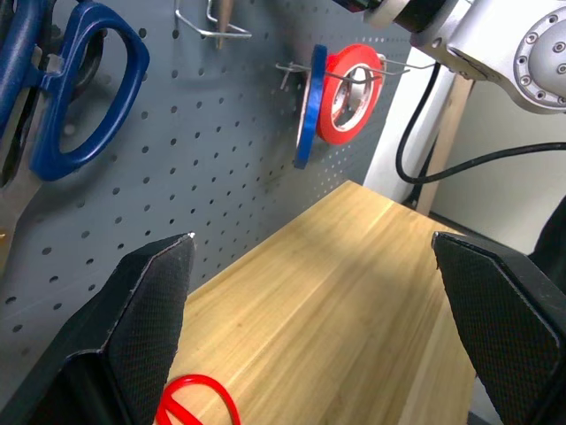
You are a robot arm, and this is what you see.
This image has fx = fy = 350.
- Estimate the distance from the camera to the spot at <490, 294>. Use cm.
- roughly 7.5 cm
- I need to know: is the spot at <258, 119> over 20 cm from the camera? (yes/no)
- yes
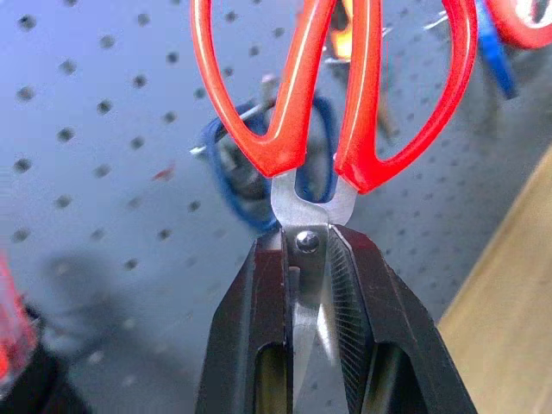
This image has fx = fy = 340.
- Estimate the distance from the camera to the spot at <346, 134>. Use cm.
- roughly 9.5 cm
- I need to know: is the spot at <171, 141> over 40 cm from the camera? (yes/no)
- no
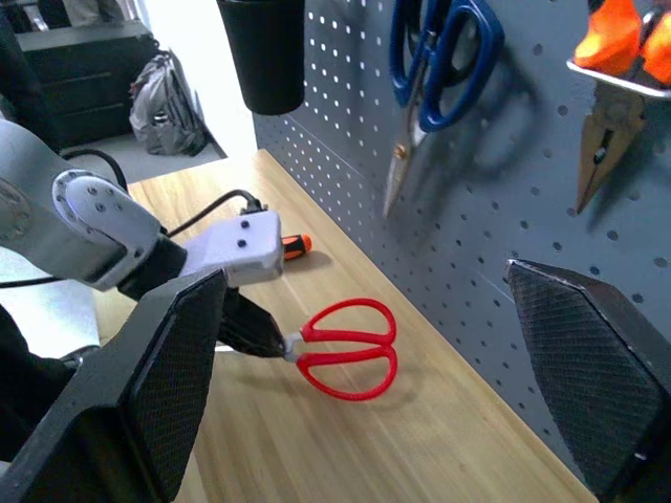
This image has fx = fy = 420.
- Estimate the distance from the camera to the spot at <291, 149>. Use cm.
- roughly 59.6 cm
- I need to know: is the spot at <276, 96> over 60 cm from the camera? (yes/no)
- no
